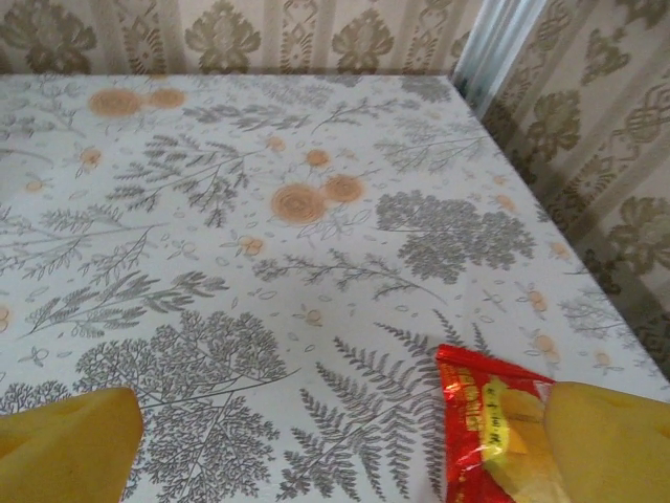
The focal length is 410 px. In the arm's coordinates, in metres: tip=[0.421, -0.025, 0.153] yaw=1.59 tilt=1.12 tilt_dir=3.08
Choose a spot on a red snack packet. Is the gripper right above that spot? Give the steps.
Red snack packet: pixel (498, 453)
Going straight down, the gripper lands at: (296, 497)
Offset right in the image ~ 0.097 m
Offset up in the image ~ 0.016 m
Image right, in the arm's axes = (cos(yaw), sin(yaw)) = (cos(1.59), sin(1.59)) = (-0.019, 1.000)
Image up, in the arm's axes = (-sin(yaw), cos(yaw)) = (-1.000, -0.019)
Move = offset right * image right + offset up * image up = 0.097 * (-0.019, 1.000) + 0.016 * (-1.000, -0.019) = (-0.018, 0.097) m
New position = tip + move = (0.421, -0.025) + (-0.018, 0.097) = (0.403, 0.072) m
Length of the move = sqrt((-0.018)**2 + 0.097**2) = 0.099 m
Lined up (within 0.02 m)? 0.099 >= 0.02, so no
